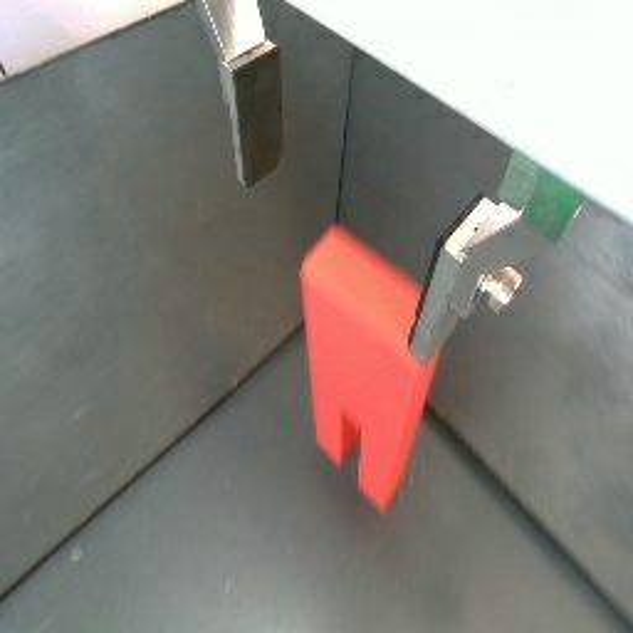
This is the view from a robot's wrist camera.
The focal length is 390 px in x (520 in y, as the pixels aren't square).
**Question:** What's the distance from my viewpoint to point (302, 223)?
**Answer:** 33.8 centimetres

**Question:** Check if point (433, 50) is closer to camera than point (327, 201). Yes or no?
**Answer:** Yes

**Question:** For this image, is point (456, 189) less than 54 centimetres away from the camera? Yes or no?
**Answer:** Yes

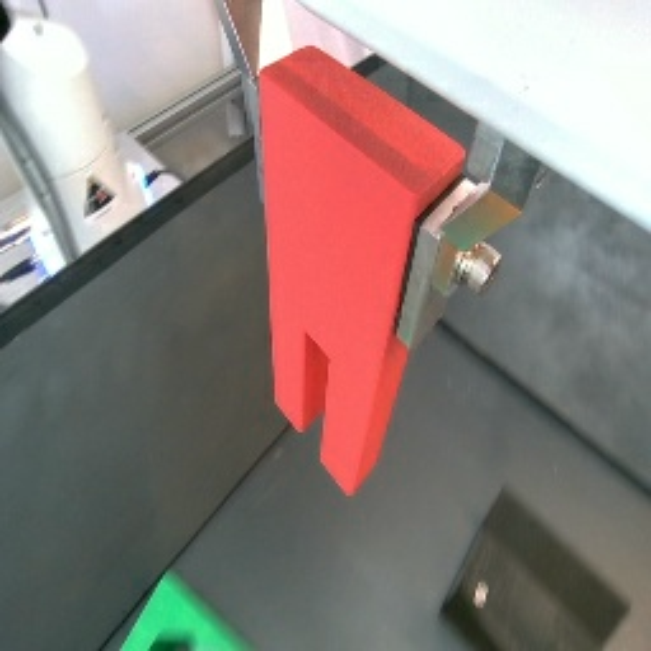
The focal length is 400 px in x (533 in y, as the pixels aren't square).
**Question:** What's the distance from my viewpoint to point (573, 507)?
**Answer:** 41.8 centimetres

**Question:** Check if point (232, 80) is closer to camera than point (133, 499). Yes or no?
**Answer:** No

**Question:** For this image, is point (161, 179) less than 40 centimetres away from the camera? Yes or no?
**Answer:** No

